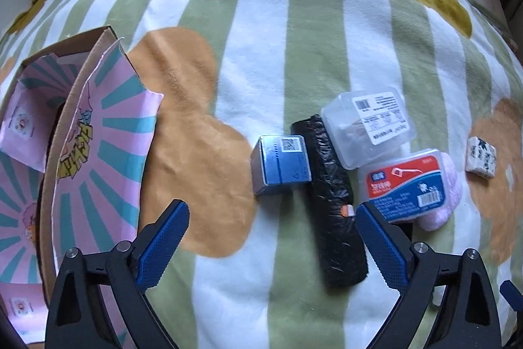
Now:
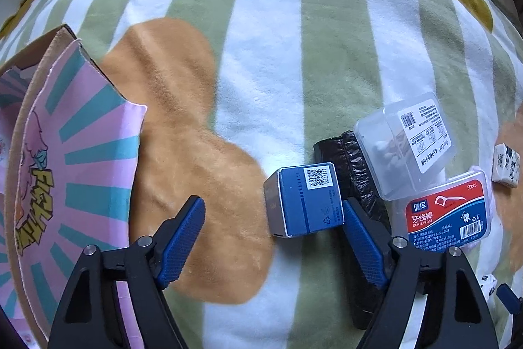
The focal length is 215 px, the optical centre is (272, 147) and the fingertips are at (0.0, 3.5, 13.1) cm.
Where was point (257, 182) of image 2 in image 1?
[245, 153]
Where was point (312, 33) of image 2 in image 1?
[294, 42]
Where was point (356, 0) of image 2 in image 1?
[334, 14]
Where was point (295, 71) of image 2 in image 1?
[279, 72]
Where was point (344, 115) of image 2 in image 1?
[317, 106]
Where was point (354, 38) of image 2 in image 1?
[329, 46]
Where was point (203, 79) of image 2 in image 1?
[207, 76]
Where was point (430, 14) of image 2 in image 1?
[401, 23]
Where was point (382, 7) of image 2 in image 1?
[357, 19]
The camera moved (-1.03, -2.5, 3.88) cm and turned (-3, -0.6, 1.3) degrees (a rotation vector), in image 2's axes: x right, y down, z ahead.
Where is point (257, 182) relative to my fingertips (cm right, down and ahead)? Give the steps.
In image 1: (245, 153)
Lens distortion: small
With the camera's turn undone = (245, 153) rotated by (3, 0.6, -1.3) degrees = (247, 142)
Disparity in y = 142 − 182 = -40 px
Pixels from centre = 142 − 147 = -5 px
Depth = (focal length × move down − pixels from centre × move ahead) ÷ disparity = (215 × (-2.5) − (-5) × 3.88) ÷ (-40) = (-537.5 − (-19.4)) ÷ (-40) = -518.1 ÷ (-40) = 13.0 cm
Right of the camera = (x − centre x) × depth ÷ focal length = (257 − 272) × 13.0 ÷ 215 = -0.9 cm
Down from the camera = (y − centre y) × depth ÷ focal length = (182 − 147) × 13.0 ÷ 215 = 2.1 cm
From the fingertips = (right, down, depth) − fingertips = (-0.9, 2.1, 13.0) − (0.0, 3.5, 13.1) = (-0.9, -1.4, -0.1) cm
Between the fingers? maybe
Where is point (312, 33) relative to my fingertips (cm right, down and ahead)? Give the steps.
In image 1: (294, 42)
Lens distortion: too large to triangulate
Depth ≈ 15.4 cm
Right of the camera ≈ 3.2 cm
Down from the camera ≈ -9.2 cm
From the fingertips = (right, down, depth) − fingertips = (3.2, -9.2, 15.4) − (0.0, 3.5, 13.1) = (3.2, -12.7, 2.3) cm
Between the fingers? no
